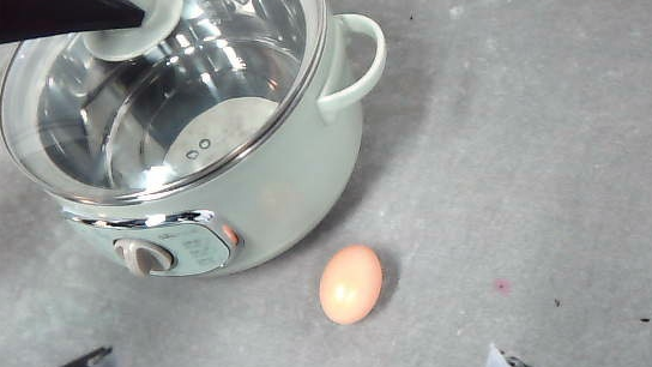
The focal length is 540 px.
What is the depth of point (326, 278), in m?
0.381
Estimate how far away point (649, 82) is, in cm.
41.3
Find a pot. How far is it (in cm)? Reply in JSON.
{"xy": [281, 200], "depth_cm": 36.1}
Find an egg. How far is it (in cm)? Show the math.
Location: (350, 284)
Edges: (351, 246), (351, 324)
Size in pixels = 324 − 246 = 78 px
Real size ≈ 5.5 cm
Depth = focal length × real size ÷ size in pixels = 540 × 5.5 ÷ 78 = 38.1 cm
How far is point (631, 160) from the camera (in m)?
0.393
